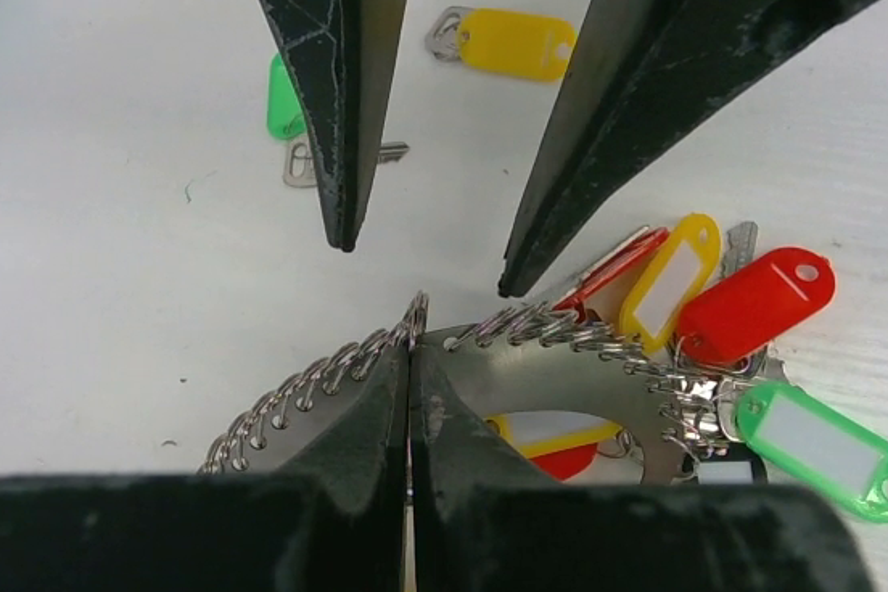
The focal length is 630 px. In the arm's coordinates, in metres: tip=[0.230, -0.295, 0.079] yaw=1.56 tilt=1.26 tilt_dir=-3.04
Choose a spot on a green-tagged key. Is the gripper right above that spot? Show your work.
Green-tagged key: at (287, 124)
Where the gripper would land: (474, 401)
Error right in the picture: about -0.073 m
Error up in the picture: about 0.117 m
Picture right, in the arm's axes = (cos(yaw), sin(yaw)) = (cos(1.56), sin(1.56)) = (0.011, 1.000)
Picture up, in the arm's axes = (-sin(yaw), cos(yaw)) = (-1.000, 0.011)
Move = error right * picture right + error up * picture up = -0.073 * (0.011, 1.000) + 0.117 * (-1.000, 0.011) = (-0.118, -0.072) m
New position = tip + move = (0.230, -0.295) + (-0.118, -0.072) = (0.112, -0.367) m
Distance to move = sqrt((-0.118)^2 + (-0.072)^2) = 0.138 m
Lined up (within 0.02 m)? 0.138 >= 0.02, so no
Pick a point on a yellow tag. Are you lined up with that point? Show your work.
Yellow tag: at (530, 45)
Where the gripper would land: (474, 401)
Error right in the picture: about 0.029 m
Error up in the picture: about 0.127 m
Picture right, in the arm's axes = (cos(yaw), sin(yaw)) = (cos(1.56), sin(1.56)) = (0.011, 1.000)
Picture up, in the arm's axes = (-sin(yaw), cos(yaw)) = (-1.000, 0.011)
Move = error right * picture right + error up * picture up = 0.029 * (0.011, 1.000) + 0.127 * (-1.000, 0.011) = (-0.127, 0.030) m
New position = tip + move = (0.230, -0.295) + (-0.127, 0.030) = (0.103, -0.265) m
Distance to move = sqrt((-0.127)^2 + 0.030^2) = 0.130 m
Lined up (within 0.02 m)? 0.130 >= 0.02, so no
